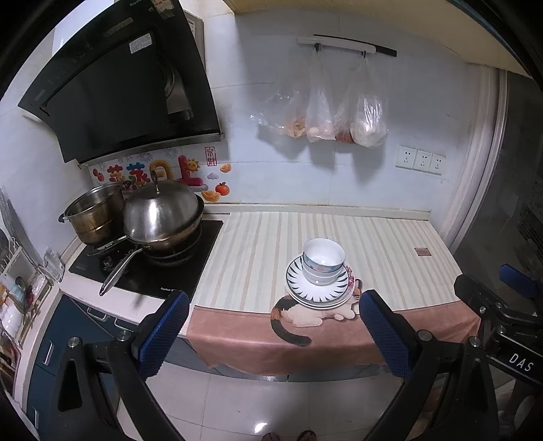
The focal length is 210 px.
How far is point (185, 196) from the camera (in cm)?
65.5
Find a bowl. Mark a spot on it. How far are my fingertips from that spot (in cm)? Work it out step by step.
Where the fingertips would meet: at (272, 284), depth ≈ 13.1 cm
Bowl: at (323, 254), depth ≈ 60.2 cm
Ahead = object depth - fingertip depth = 60.2 - 13.1 = 47.1 cm
Right of the fingertips ≈ 14.9 cm
Down from the fingertips ≈ 3.7 cm
Distance = √(ahead² + right² + down²) = √(47.1² + 14.9² + 3.7²) = 49.5 cm
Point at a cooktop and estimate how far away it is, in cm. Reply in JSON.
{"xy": [142, 277], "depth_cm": 62.6}
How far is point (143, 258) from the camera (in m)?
0.697
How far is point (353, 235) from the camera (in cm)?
78.6
